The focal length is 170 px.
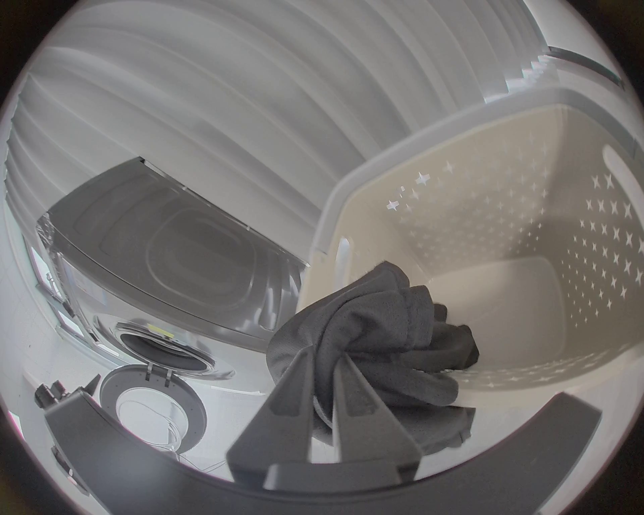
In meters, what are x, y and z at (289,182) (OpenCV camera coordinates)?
(-0.100, -0.231, 0.510)

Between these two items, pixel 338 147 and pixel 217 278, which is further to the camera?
pixel 338 147

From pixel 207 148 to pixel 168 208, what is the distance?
246 mm

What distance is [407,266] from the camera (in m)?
0.34

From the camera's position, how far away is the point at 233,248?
0.45 m

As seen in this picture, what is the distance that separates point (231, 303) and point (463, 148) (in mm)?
476

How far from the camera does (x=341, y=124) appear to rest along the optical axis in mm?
429

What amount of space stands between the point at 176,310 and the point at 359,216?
0.35 meters

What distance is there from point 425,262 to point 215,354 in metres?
0.52

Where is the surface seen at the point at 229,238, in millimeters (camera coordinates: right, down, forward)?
(-268, -55, 464)

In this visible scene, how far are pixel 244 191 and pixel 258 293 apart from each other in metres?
0.35

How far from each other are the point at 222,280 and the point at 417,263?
444 millimetres

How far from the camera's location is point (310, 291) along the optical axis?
7.59 inches

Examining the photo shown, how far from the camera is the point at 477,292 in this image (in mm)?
304

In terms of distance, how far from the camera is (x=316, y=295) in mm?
196

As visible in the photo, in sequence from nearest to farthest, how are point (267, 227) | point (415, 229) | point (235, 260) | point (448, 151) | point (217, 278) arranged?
point (448, 151) < point (415, 229) < point (217, 278) < point (235, 260) < point (267, 227)

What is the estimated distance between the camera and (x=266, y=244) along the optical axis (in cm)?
58.4

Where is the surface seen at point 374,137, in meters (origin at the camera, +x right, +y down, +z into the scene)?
(0.174, -0.399, 0.497)

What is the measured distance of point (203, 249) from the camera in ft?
1.22

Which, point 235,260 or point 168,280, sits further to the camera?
point 235,260

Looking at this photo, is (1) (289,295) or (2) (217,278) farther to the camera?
(1) (289,295)

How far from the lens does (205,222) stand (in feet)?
1.41

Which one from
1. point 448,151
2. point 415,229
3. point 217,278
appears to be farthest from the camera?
point 217,278
